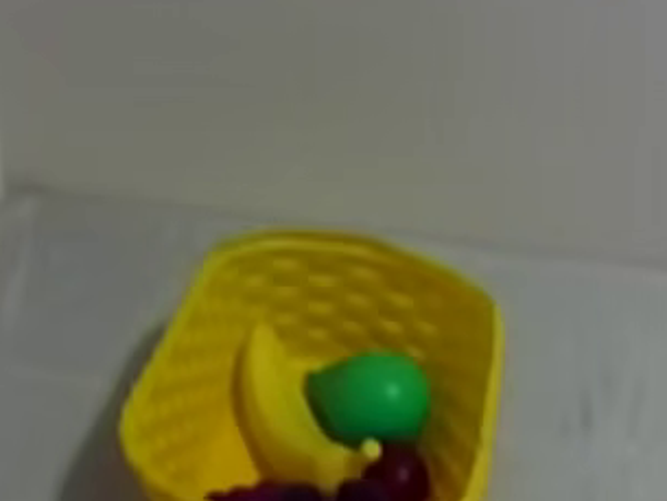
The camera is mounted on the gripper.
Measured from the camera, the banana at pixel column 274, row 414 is 54.2 centimeters away.
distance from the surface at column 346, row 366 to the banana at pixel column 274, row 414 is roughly 5.8 centimeters
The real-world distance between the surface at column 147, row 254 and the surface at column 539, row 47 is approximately 35.9 centimeters.
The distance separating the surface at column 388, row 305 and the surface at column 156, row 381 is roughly 18.1 centimeters.
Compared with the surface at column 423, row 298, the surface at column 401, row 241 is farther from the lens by 18.5 centimeters.
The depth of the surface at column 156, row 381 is 45.7 centimeters.
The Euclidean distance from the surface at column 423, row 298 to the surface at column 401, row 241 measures 19.0 centimeters.
